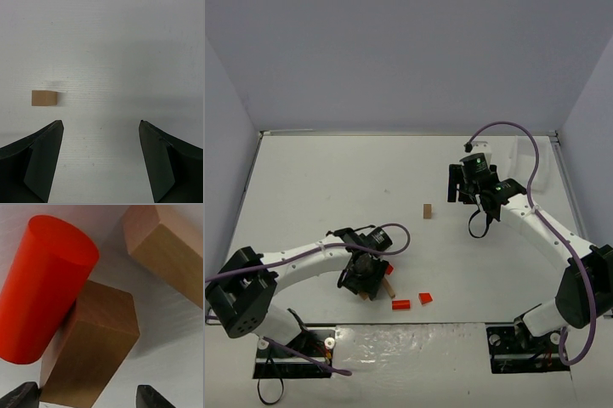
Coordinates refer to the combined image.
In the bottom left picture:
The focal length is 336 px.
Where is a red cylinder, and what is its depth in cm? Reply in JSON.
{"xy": [41, 288], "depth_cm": 10.4}
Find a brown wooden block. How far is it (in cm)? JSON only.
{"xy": [91, 346], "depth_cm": 12.1}
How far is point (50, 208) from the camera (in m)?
0.11
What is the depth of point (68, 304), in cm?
11.2
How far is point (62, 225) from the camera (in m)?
0.11
